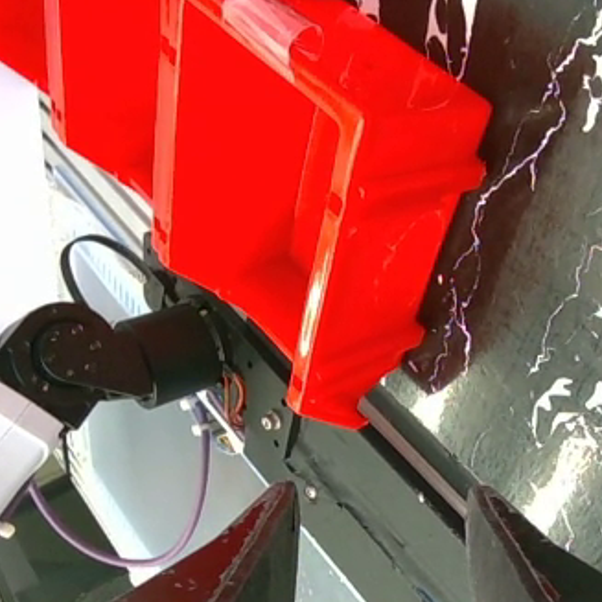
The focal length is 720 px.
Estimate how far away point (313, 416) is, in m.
0.331
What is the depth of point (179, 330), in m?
0.482
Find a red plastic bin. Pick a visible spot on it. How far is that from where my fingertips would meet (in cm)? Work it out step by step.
Where the fingertips would meet: at (381, 494), depth ~ 14.9 cm
Red plastic bin: at (315, 162), depth ~ 36.9 cm
Forward = object depth - fingertip depth = 36.9 - 14.9 = 22.0 cm
Right of the fingertips ~ -3.6 cm
Down from the fingertips ~ -14.1 cm
Total distance = sqrt(forward**2 + right**2 + down**2) = sqrt(22.0**2 + (-3.6)**2 + (-14.1)**2) = 26.4 cm
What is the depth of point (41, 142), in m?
0.666
